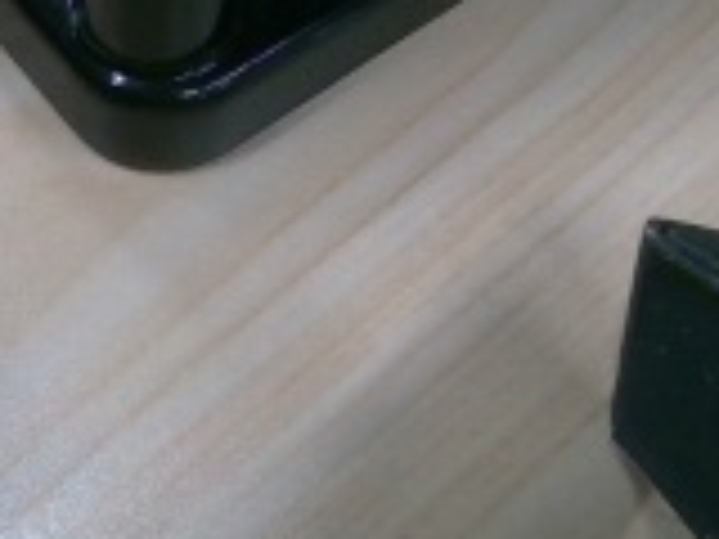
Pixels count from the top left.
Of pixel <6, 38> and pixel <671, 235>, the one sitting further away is pixel <6, 38>.
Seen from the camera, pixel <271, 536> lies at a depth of 9.8 centimetres.
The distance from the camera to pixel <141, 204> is 11.1 centimetres.
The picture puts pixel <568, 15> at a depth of 13.5 centimetres.
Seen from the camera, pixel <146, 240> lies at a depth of 10.9 centimetres.
